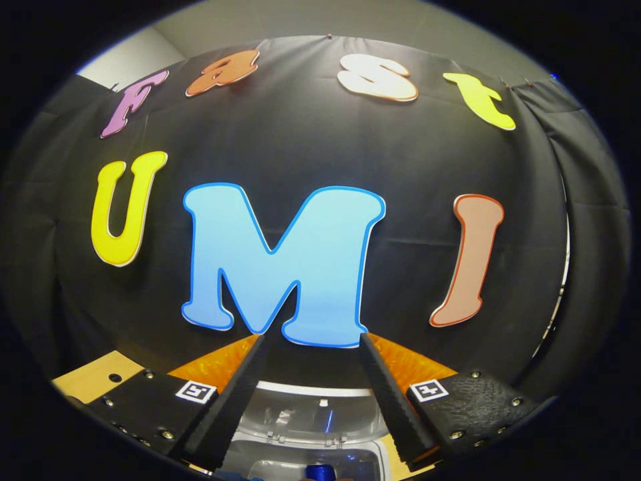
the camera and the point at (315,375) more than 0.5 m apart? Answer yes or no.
No.
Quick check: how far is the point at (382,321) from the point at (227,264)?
0.273 m
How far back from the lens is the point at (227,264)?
Estimated at 0.312 m.
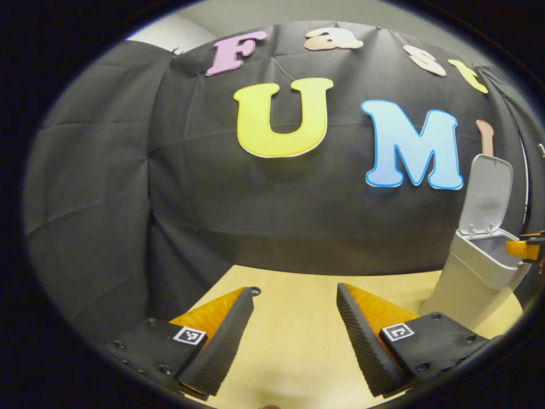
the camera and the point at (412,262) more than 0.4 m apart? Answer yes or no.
Yes.
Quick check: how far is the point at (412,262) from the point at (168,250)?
1.124 m
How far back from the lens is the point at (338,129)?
Estimated at 0.499 m.
